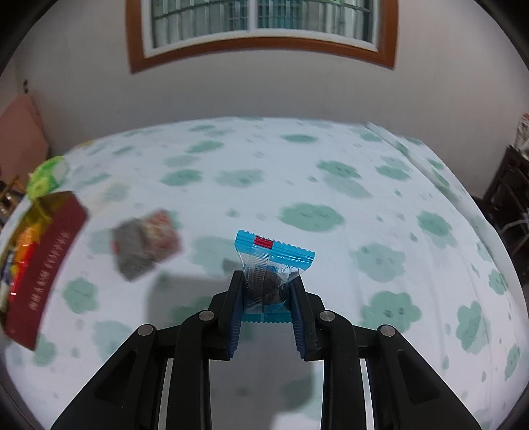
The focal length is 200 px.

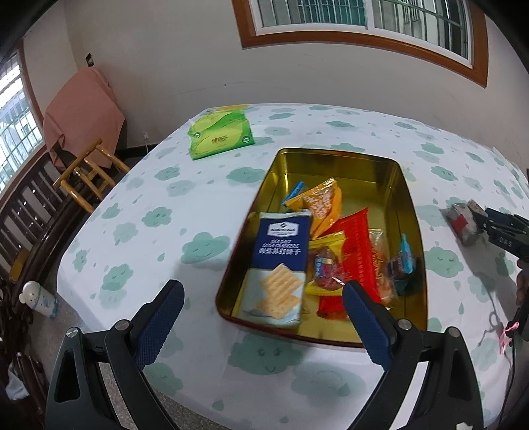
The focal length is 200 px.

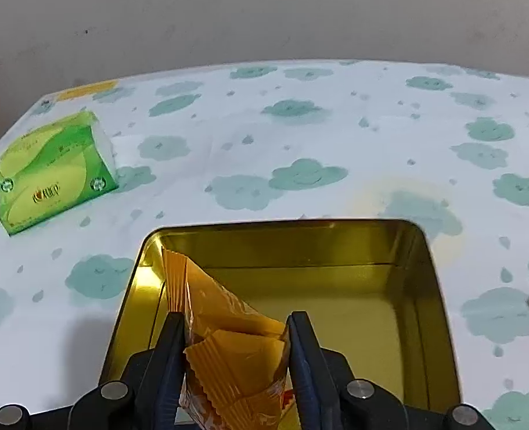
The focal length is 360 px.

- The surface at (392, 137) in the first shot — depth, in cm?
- Roughly 38 cm
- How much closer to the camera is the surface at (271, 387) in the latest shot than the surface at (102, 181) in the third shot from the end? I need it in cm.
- 18 cm
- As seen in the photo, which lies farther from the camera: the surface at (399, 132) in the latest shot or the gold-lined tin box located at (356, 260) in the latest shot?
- The surface at (399, 132) in the latest shot
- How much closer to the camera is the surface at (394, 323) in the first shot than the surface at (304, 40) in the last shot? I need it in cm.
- 92 cm
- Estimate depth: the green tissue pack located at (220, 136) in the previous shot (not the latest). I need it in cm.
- Roughly 37 cm
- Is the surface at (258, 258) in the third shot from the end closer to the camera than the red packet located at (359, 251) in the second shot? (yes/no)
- Yes
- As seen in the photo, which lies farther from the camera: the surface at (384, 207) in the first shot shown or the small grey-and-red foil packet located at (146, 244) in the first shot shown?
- The surface at (384, 207) in the first shot shown
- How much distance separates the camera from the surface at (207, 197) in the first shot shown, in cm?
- Roughly 24 cm
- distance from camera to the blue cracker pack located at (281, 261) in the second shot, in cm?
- Roughly 18 cm
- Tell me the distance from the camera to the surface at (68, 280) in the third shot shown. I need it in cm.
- Roughly 26 cm
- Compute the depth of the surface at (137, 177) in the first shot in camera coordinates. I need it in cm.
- Roughly 29 cm
